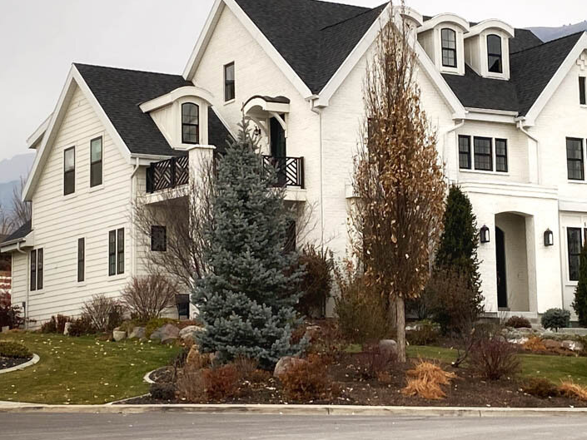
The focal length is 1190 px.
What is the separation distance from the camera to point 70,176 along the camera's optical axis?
136 feet

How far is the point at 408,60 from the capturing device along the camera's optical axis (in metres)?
27.2

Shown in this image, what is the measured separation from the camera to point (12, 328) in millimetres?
40673

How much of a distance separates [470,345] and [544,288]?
593 inches

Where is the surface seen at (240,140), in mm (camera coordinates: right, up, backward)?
(-1142, 1715, -25435)

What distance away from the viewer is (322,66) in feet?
123

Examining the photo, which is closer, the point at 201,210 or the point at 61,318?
the point at 201,210

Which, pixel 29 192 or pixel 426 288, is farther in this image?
pixel 29 192

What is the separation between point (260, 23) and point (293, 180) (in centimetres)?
620

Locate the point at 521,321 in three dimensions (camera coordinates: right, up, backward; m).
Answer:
(6.90, -3.07, -35.92)

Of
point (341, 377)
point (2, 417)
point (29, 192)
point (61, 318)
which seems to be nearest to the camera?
point (2, 417)

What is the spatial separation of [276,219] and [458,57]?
18.6m

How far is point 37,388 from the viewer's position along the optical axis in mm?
23465

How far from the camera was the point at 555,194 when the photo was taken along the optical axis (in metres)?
40.2

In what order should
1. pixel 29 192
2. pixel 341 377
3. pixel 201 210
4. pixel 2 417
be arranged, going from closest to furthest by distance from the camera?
1. pixel 2 417
2. pixel 341 377
3. pixel 201 210
4. pixel 29 192

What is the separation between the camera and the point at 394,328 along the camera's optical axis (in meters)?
27.5

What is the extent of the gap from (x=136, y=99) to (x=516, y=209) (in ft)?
43.5

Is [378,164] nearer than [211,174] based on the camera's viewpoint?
Yes

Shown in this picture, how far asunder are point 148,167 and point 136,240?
2.32 meters

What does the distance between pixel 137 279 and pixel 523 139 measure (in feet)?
47.7

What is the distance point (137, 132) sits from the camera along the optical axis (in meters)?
37.8

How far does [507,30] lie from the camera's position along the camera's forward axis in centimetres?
4313

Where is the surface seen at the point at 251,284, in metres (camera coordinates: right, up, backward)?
(-0.86, -1.32, -24.25)
